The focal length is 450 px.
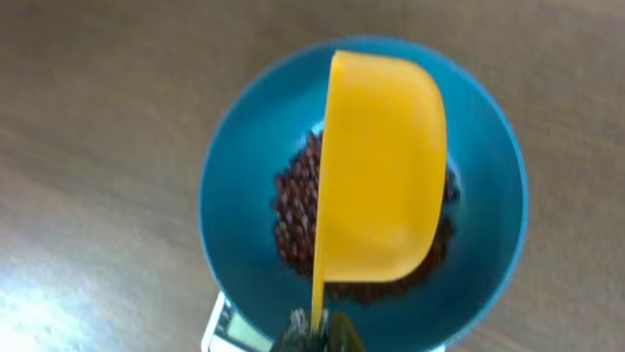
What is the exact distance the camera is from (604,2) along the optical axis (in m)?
0.316

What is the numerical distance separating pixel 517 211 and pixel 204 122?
0.254m

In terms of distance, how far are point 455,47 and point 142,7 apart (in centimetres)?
27.9

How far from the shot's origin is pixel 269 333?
0.750 ft

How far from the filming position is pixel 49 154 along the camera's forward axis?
1.324 feet

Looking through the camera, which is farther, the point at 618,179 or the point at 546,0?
the point at 546,0

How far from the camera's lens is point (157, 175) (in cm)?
37.4

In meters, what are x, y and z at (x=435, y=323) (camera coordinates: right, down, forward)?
(0.063, 0.076, 0.229)

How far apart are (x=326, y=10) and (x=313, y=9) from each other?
0.011m

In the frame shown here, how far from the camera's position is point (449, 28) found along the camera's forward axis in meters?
0.339

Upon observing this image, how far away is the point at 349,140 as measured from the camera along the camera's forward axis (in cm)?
9.7

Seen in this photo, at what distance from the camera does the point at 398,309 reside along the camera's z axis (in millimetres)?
261

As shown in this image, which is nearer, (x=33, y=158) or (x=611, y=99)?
(x=611, y=99)

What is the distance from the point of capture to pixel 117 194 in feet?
1.246

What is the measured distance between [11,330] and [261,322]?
0.898ft

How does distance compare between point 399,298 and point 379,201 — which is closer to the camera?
point 379,201

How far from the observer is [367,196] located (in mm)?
98

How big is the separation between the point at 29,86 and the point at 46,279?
18.0 cm

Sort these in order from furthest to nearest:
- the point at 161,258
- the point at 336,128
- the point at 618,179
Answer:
the point at 161,258 → the point at 618,179 → the point at 336,128

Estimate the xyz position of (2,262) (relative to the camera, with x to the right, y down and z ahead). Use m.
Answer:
(-0.268, 0.075, 0.394)

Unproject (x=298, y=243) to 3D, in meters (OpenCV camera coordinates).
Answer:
(-0.008, 0.043, 0.288)

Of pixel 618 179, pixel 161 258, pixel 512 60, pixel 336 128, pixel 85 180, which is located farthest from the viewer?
pixel 85 180

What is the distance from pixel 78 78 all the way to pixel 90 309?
20.5cm
